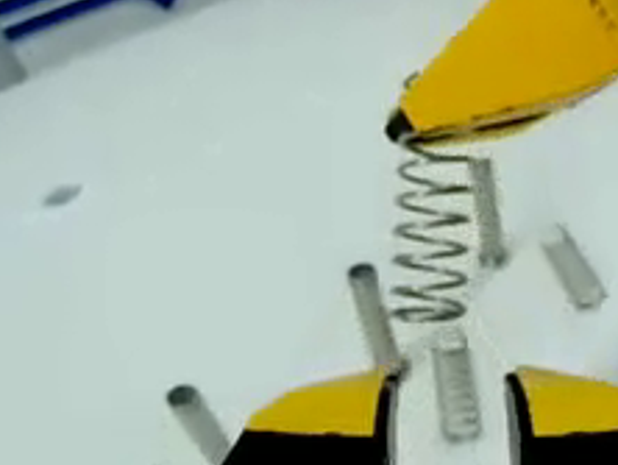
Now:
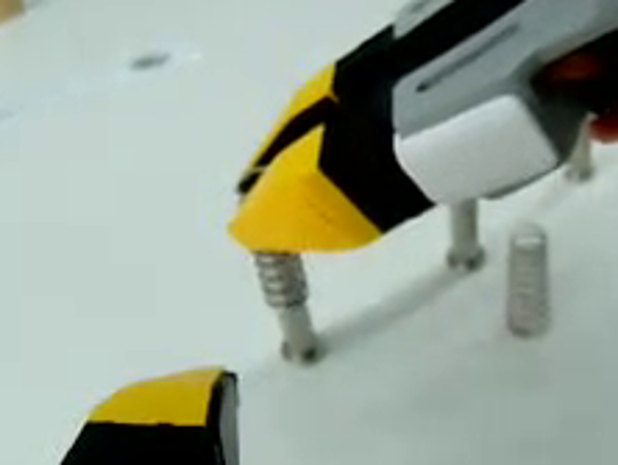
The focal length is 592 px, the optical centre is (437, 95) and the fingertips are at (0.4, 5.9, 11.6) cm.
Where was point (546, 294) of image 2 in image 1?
[475, 394]
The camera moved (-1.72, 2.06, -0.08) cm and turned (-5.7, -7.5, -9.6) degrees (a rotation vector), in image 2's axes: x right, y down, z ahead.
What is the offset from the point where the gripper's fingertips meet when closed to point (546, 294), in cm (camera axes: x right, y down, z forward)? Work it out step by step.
Same point in image 1: (475, 394)
Lens distortion: too large to triangulate
Depth ~ 22.2 cm
Right of the camera ~ 4.3 cm
Down from the camera ~ 7.9 cm
Offset = (right, down, depth) - fingertips = (4.3, 7.9, 22.2) - (0.4, 5.9, 11.6) = (3.9, 2.0, 10.6) cm
Between the fingers? no
